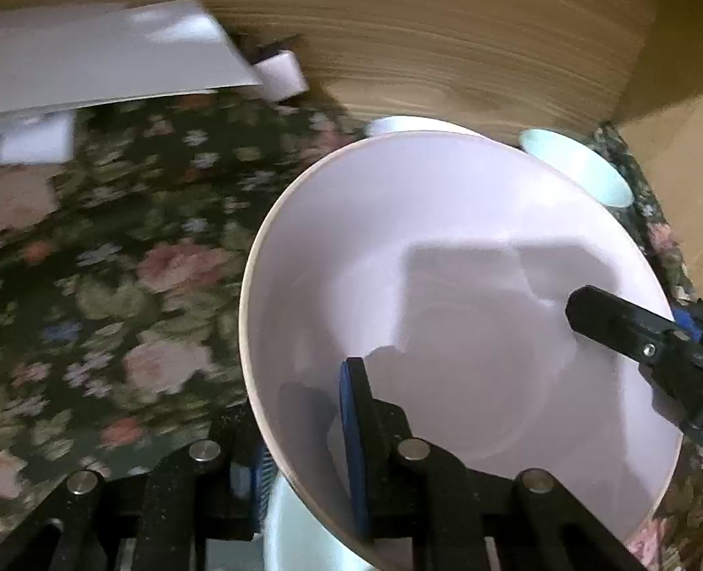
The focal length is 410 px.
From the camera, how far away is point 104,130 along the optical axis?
191 millimetres

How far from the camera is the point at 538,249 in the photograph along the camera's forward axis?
0.163 meters

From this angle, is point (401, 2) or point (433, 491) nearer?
point (433, 491)

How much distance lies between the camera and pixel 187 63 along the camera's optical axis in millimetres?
188

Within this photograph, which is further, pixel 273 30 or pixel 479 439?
pixel 273 30

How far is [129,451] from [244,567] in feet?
0.268

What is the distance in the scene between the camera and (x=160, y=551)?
0.162 feet

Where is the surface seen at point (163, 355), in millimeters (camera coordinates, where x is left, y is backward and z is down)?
(106, -211, 41)

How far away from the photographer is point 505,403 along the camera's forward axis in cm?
14.8

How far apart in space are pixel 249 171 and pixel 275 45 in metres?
0.099

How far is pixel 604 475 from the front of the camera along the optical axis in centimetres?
11.3

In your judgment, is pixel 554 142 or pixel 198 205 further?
pixel 554 142

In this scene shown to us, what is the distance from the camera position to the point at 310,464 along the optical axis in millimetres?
87

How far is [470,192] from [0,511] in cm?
27.5

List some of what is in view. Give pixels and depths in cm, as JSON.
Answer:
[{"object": "wooden wall", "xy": [411, 21], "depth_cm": 31.1}, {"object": "pale pink plate", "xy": [450, 299], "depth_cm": 16.1}]

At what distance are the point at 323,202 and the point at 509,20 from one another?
0.348m

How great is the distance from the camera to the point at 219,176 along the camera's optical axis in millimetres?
273

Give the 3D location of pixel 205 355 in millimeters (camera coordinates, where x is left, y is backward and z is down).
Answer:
(82, -218, 40)
